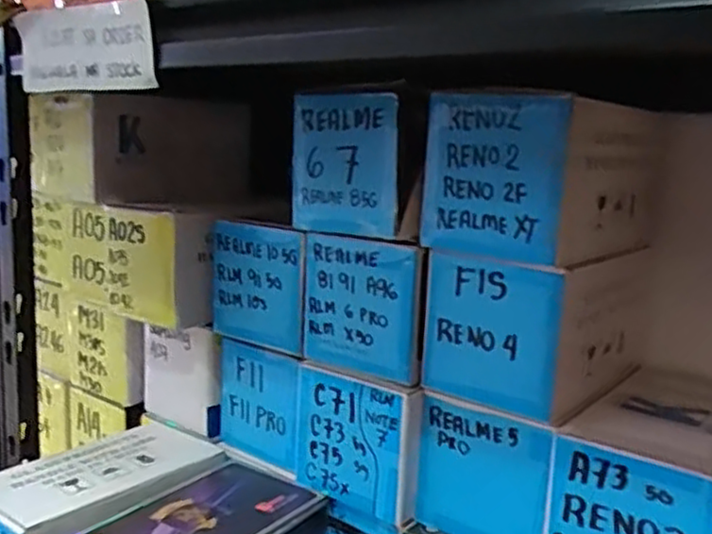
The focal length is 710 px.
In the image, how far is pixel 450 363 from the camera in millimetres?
460

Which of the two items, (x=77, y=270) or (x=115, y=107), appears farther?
(x=77, y=270)

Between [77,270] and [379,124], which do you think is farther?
[77,270]

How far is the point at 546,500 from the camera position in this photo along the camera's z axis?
42.6 cm

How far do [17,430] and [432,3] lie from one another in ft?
1.552

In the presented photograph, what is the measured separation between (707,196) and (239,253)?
347mm

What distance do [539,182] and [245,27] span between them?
18.0 centimetres

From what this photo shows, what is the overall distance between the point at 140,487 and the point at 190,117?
0.331 meters

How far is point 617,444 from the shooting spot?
40.6cm

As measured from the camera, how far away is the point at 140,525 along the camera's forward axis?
464mm

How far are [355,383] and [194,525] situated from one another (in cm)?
14.2

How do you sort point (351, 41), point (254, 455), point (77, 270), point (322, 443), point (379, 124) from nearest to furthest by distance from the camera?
point (351, 41) → point (379, 124) → point (322, 443) → point (254, 455) → point (77, 270)

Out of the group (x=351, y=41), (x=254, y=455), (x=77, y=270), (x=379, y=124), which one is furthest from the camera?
(x=77, y=270)

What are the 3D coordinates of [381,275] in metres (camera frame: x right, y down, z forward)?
(0.018, 0.006, 0.478)

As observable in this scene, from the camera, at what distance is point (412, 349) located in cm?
47.3

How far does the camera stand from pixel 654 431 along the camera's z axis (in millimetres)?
417

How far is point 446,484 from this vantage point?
476 mm

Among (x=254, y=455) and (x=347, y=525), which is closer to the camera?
(x=347, y=525)

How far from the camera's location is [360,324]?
49.5 centimetres

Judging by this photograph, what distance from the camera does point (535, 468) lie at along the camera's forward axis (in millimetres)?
433

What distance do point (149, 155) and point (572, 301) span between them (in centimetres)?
41.5

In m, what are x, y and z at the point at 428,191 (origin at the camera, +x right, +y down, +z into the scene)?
(0.046, -0.047, 0.446)

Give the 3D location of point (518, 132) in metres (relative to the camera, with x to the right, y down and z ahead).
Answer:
(0.093, -0.077, 0.405)
